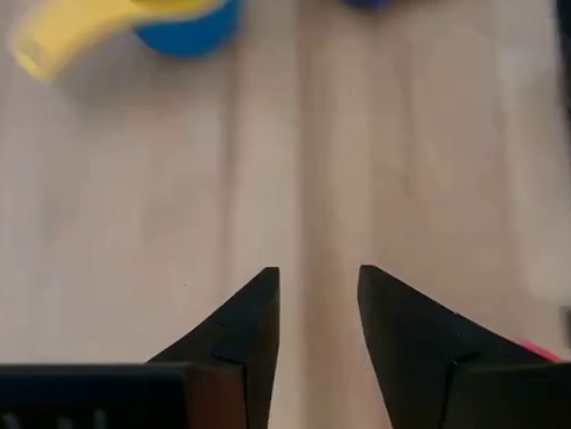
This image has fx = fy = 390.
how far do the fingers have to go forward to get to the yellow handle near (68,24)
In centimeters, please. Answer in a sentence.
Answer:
Projected onto the approach axis, the distance from the fingertips to the yellow handle near (68,24) comes to 12.9 centimeters.
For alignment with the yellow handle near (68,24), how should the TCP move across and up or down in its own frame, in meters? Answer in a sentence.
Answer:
The in-plane displacement from the gripper axis to the yellow handle near (68,24) amounts to 0.125 meters left and 0.083 meters up.
